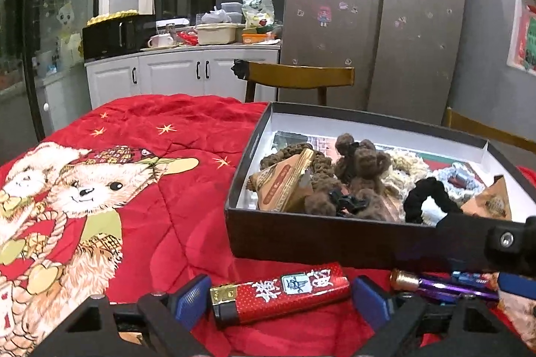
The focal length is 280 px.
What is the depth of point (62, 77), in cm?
136.1
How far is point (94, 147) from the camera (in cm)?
30.7
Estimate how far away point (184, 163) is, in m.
0.282
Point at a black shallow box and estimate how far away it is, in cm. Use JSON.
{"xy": [259, 235], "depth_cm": 16.9}
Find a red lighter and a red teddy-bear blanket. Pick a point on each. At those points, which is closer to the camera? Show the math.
Red lighter: pixel (237, 304), depth: about 13.9 cm
Red teddy-bear blanket: pixel (119, 201), depth: about 22.2 cm
Depths: 13.9 < 22.2
Answer: red lighter
